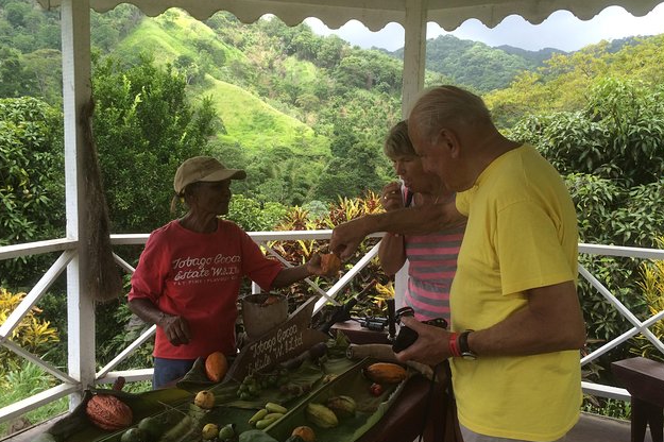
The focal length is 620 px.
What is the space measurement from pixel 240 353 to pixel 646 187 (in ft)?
23.1

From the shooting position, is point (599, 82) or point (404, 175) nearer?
point (404, 175)

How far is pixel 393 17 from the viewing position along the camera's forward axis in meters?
4.32

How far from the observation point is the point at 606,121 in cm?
799

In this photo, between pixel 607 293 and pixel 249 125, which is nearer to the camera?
pixel 607 293

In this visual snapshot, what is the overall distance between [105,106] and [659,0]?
7.23 meters

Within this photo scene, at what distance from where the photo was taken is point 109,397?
1.58 meters

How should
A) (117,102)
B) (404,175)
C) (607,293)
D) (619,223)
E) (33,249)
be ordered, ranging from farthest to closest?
(117,102) → (619,223) → (607,293) → (33,249) → (404,175)

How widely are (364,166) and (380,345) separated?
10.0 meters

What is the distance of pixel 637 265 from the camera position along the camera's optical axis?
6.75m

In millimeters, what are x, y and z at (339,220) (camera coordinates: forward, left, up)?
(7332, -89, 6)

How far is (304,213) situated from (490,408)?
6237mm

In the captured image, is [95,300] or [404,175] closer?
[404,175]

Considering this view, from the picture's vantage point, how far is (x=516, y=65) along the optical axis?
12.3m

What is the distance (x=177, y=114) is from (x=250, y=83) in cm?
385

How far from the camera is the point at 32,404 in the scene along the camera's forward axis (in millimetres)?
3309

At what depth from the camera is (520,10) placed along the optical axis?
4040mm

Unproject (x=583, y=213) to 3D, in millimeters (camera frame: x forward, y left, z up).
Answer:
(7363, -3011, 95)

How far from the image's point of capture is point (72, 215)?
3.37 metres

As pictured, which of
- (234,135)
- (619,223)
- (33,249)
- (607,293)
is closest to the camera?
(33,249)

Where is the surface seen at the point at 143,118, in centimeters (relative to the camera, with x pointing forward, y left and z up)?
(900, 274, 149)

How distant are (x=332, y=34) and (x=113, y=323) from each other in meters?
8.70

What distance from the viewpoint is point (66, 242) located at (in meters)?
3.33
